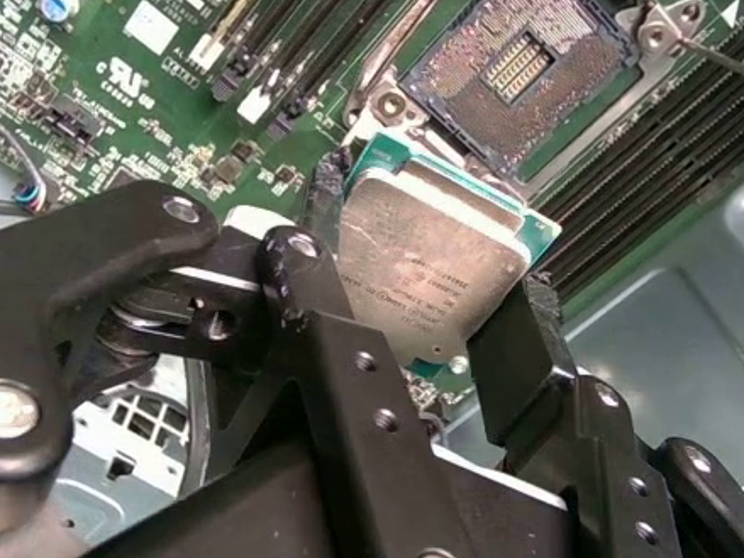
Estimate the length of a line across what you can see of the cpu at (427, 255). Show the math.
Real span ≈ 4.1 cm
Edge pixels: (343, 194), (496, 306)
Span in the image = √((496 − 343)² + (306 − 194)²) = 190 px
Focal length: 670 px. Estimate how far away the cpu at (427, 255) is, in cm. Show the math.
Distance = focal length × real span ÷ span in the image = 670 × 4.1 ÷ 190 = 14.5 cm
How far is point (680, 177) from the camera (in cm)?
23.6
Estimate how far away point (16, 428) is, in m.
0.061
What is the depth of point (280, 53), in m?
0.209
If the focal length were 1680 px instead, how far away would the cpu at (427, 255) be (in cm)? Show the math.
Distance = focal length × real span ÷ span in the image = 1680 × 4.1 ÷ 190 = 36.3 cm
